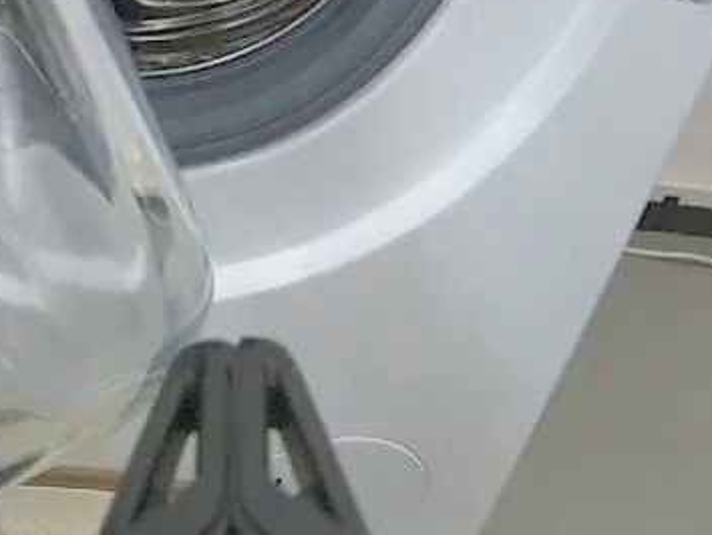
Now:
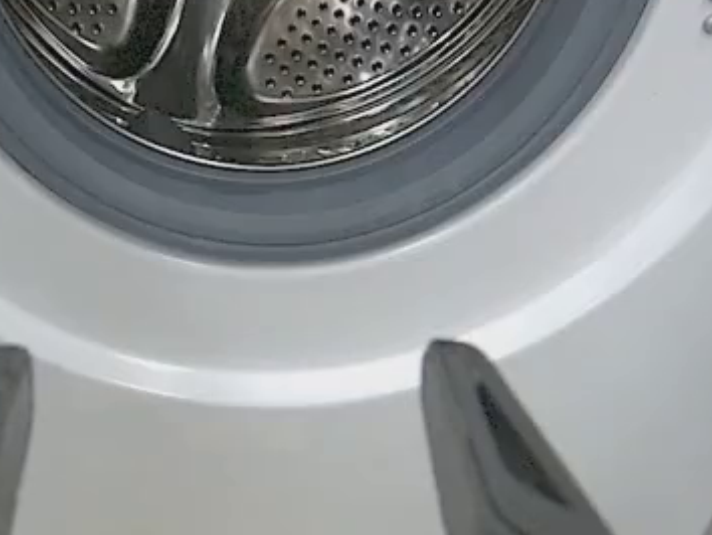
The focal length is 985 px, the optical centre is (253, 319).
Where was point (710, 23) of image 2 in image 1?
out of view
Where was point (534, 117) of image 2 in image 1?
[375, 32]
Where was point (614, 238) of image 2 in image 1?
[452, 151]
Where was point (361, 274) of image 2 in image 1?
[212, 180]
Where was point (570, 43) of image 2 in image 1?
out of view
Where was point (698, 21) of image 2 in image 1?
out of view
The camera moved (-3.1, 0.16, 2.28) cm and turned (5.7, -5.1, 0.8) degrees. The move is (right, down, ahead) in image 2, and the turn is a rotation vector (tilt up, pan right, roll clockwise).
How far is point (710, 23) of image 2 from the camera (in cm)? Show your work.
In image 1: out of view, so can't triangulate
Depth ≈ 43.8 cm
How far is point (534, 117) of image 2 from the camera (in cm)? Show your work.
In image 1: (375, 32)
Lens distortion: small
With the camera's turn undone = (375, 32) rotated by (-5.7, 5.1, -0.8) degrees = (458, 130)
Parallax in x = 458 − 534 = -76 px
Pixels from centre = 458 − 253 = 205 px
Depth = (focal length × move right − pixels from centre × move ahead) ÷ parallax = (985 × (-3.1) − 205 × 2.28) ÷ (-76) = (-3053.5 − 467.4) ÷ (-76) = -3520.9 ÷ (-76) = 46.3 cm
